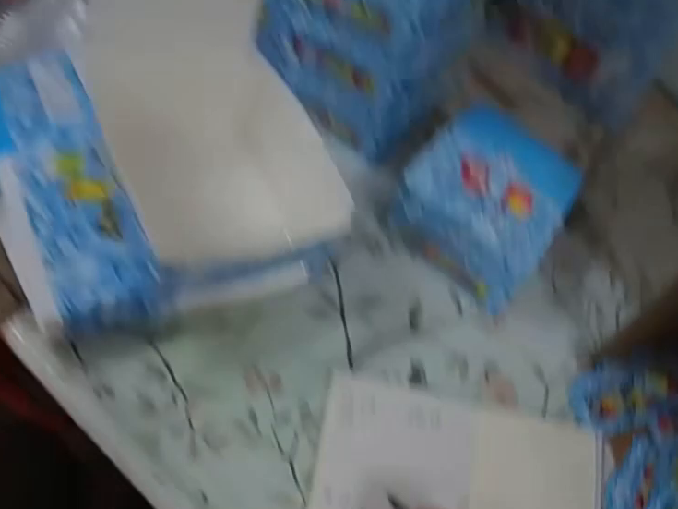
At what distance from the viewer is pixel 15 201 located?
467 mm

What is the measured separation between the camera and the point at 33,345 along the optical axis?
449 millimetres

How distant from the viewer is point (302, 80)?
64.4 centimetres

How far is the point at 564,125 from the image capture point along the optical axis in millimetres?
824

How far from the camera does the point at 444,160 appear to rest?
23.13 inches

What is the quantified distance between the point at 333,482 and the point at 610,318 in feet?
1.326

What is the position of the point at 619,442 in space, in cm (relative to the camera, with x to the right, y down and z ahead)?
(31.6, 17.8, 54.3)

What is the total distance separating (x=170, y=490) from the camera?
1.346 ft

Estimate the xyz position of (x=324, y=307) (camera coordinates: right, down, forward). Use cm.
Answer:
(-1.4, 5.1, 54.6)

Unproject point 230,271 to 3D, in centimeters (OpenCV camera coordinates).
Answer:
(-7.9, 1.2, 41.3)

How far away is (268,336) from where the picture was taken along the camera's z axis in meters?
0.516

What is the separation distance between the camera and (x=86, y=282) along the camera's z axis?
444mm

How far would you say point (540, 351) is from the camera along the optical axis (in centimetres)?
58.6
